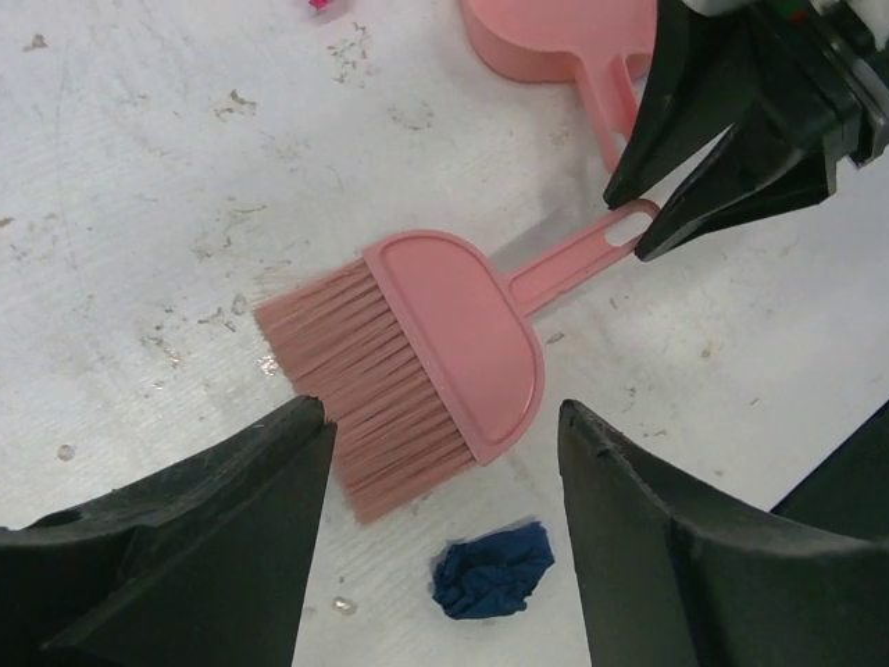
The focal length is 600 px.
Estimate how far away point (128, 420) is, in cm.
27.6
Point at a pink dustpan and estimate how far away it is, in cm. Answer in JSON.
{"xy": [543, 40], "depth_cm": 32.6}
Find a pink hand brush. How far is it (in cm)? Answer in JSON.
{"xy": [404, 341], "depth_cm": 27.3}
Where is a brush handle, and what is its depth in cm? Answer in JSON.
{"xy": [584, 253], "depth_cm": 28.5}
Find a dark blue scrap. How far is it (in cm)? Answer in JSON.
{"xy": [491, 570], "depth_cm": 28.9}
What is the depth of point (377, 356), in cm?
27.2
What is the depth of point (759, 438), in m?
0.358
